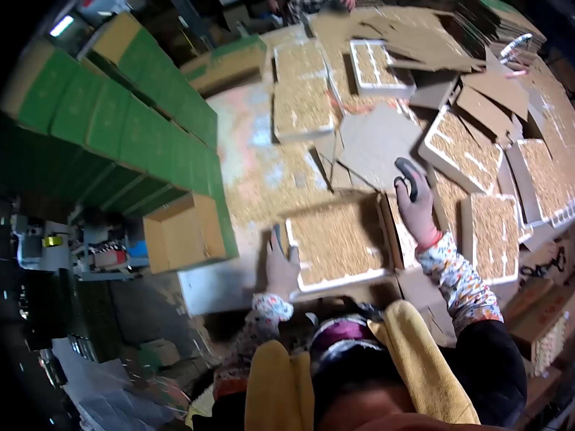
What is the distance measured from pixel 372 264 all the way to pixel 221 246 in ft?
1.333

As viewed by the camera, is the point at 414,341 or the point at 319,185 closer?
the point at 414,341

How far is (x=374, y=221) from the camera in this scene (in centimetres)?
51.1

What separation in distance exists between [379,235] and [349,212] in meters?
0.092

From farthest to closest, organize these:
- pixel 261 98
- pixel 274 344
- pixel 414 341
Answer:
pixel 261 98, pixel 274 344, pixel 414 341

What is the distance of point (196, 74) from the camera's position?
2.364 ft

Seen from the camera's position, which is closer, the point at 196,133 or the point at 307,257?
the point at 307,257

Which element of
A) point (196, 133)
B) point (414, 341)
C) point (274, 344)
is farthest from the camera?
point (196, 133)

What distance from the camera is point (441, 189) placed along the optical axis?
50.6cm

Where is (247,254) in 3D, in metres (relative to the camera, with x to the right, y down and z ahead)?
(-0.129, 0.123, 0.689)

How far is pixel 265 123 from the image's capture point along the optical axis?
0.742 m

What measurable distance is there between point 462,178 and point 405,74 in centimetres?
36.7

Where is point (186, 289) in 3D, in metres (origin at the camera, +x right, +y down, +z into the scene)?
(-0.377, 0.264, 0.722)

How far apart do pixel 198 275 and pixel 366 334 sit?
2.016 feet

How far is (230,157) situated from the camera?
0.747 metres

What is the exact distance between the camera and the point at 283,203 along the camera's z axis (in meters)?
0.678

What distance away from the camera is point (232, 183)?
731 mm

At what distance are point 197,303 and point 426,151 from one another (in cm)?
89.6

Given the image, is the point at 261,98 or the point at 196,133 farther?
the point at 261,98

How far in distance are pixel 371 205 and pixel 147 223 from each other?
0.658 metres

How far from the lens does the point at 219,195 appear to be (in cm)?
69.4

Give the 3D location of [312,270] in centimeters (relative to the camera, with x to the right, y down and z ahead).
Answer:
(5.8, 13.2, 51.9)

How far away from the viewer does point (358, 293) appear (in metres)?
0.635
